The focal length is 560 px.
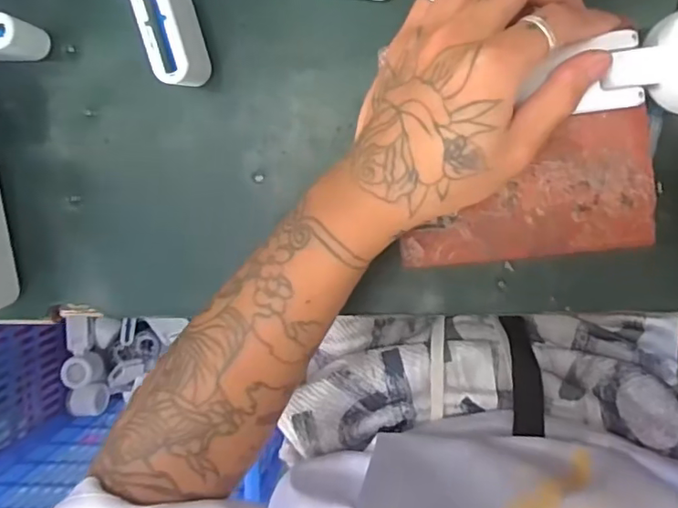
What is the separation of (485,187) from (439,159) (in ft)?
0.097

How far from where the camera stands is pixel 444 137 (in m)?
0.247

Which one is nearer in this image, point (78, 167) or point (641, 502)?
point (641, 502)

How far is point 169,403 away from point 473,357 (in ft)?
0.918

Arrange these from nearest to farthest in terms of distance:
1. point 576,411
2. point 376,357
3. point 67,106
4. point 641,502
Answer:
point 641,502 < point 67,106 < point 576,411 < point 376,357

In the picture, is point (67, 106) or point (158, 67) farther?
point (67, 106)

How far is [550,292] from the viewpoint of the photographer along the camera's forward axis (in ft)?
1.159

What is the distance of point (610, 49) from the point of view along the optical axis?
261mm

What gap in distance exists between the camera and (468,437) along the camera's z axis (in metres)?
0.425

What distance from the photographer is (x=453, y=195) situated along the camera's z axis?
0.867 feet

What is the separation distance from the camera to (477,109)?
0.240 m

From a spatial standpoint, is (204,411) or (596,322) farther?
(596,322)

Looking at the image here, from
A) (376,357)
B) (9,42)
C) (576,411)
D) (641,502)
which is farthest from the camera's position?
(376,357)

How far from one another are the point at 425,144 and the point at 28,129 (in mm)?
288

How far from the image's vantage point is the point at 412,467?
1.316 feet

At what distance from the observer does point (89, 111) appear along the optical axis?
37.7 centimetres

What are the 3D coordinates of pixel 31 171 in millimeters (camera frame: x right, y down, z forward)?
(-210, -60, 395)

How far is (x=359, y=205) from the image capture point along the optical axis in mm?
275

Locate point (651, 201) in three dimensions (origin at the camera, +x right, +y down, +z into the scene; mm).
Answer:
(175, -30, 297)

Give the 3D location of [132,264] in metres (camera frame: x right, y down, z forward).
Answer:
(-0.154, 0.004, 0.438)

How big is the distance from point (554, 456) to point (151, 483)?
248mm

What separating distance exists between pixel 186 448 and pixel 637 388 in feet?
1.262

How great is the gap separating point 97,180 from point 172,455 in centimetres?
19.2
